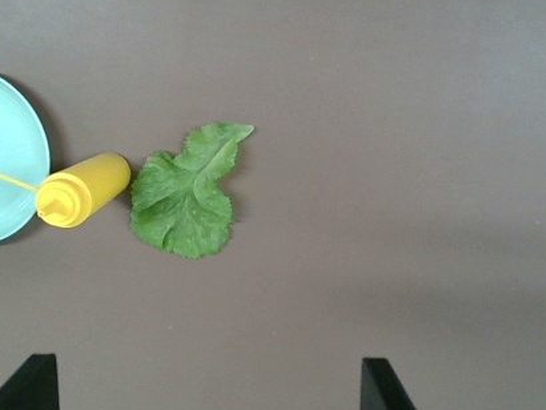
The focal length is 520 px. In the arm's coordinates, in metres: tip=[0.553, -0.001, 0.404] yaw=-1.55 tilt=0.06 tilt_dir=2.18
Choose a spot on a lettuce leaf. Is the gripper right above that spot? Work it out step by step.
Lettuce leaf: at (181, 206)
Where the gripper would land: (254, 180)
Error right in the picture ≈ -0.080 m
Error up in the picture ≈ -0.027 m
Picture right, in the arm's axes = (cos(yaw), sin(yaw)) = (cos(-1.55), sin(-1.55)) = (0.021, -1.000)
Picture up, in the arm's axes = (-sin(yaw), cos(yaw)) = (1.000, 0.021)
Move = error right × picture right + error up × picture up = -0.080 × (0.021, -1.000) + (-0.027) × (1.000, 0.021) = (-0.029, 0.079) m
Goal = tip + move = (0.553, -0.001) + (-0.029, 0.079) = (0.524, 0.078) m
Length of the move = √((-0.029)² + 0.079²) = 0.084 m
Lined up (within 0.02 m)? 0.084 ≥ 0.02, so no
